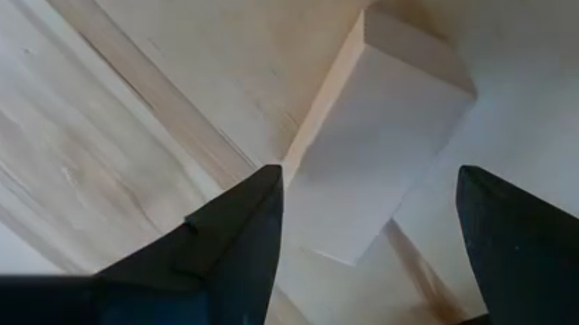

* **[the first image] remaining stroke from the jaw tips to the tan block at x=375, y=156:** 1cm
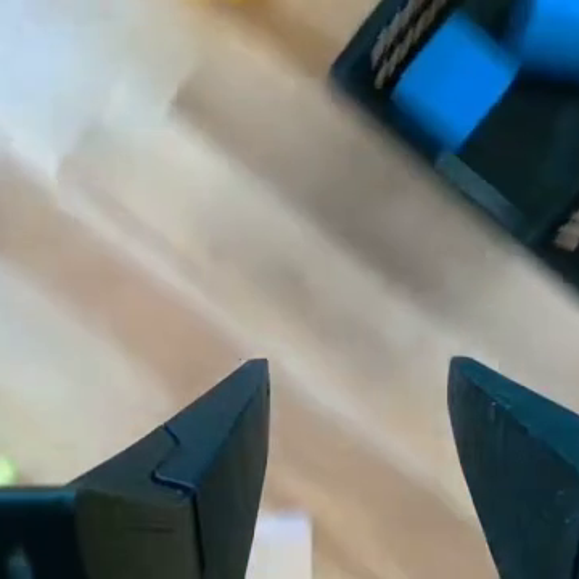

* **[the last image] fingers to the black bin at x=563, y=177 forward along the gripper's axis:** 12cm
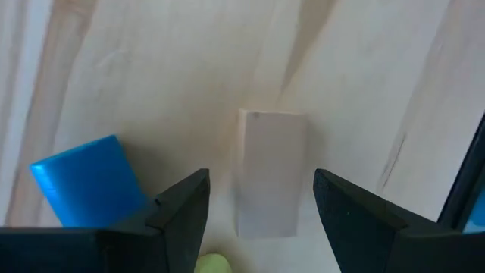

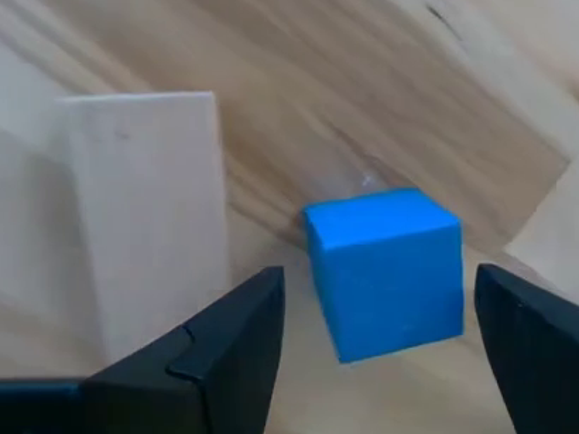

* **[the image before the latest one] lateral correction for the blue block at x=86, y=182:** 7cm to the left
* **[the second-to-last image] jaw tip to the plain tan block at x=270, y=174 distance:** 1cm
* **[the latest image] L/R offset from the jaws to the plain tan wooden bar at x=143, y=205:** 5cm to the left
